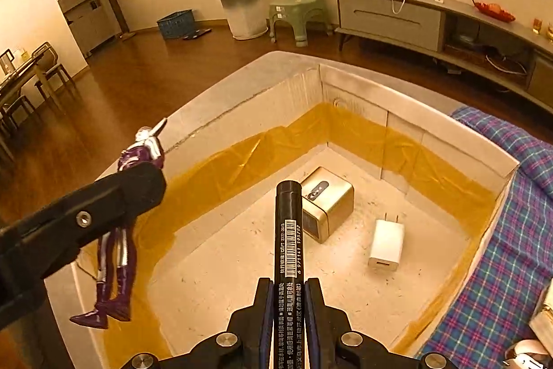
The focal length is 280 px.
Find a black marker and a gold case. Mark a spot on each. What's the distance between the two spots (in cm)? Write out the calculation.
Black marker: pixel (288, 269), depth: about 11.9 cm
Gold case: pixel (327, 205), depth: about 24.5 cm
Offset in the image plane: about 4.8 cm
Depth offset = 24.5 - 11.9 = 12.6 cm
Straight-line distance = sqrt(offset in the image plane^2 + depth offset^2) = sqrt(4.8^2 + 12.6^2) = 13.5 cm
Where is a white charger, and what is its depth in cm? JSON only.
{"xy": [386, 245], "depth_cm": 24.0}
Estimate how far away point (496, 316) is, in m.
0.197
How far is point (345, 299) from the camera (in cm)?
23.9
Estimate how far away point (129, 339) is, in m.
0.173
